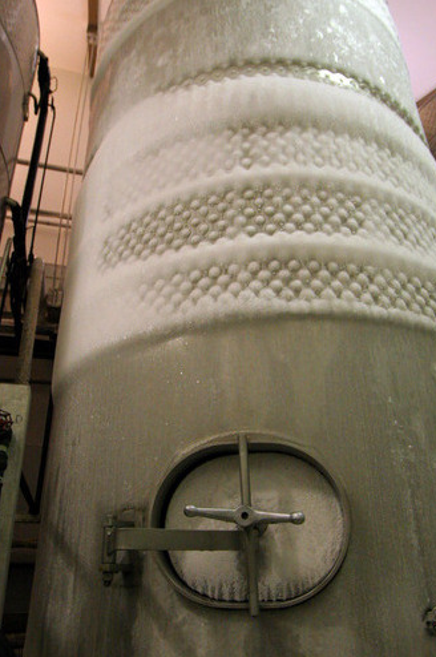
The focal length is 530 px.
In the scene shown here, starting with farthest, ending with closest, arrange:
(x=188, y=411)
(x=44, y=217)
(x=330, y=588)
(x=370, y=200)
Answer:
(x=44, y=217)
(x=370, y=200)
(x=188, y=411)
(x=330, y=588)

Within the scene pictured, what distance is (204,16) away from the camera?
194cm

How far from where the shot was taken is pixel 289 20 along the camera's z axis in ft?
6.13

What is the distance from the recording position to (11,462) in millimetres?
1264

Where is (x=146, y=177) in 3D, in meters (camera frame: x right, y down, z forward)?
(-0.22, -0.46, 1.69)

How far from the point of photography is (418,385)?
133 centimetres

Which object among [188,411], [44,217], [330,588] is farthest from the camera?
[44,217]

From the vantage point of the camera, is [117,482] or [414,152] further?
[414,152]

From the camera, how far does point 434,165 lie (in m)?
1.96

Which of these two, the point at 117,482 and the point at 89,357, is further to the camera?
the point at 89,357

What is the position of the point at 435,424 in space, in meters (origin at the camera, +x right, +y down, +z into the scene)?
(0.54, 0.24, 1.30)

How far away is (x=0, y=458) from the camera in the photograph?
123cm

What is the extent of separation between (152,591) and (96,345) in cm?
71

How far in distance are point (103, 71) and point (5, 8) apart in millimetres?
558

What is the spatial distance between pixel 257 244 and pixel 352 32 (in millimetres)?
1033

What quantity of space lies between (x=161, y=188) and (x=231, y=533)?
1.02m

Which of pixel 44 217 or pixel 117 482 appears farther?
pixel 44 217

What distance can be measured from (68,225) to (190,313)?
2889mm

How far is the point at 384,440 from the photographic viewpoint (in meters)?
1.23

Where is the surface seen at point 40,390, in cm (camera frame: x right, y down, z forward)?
(-110, 39, 326)

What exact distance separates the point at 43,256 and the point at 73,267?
7.49 ft

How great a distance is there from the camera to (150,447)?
1297 mm

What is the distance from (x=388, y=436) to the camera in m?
1.24
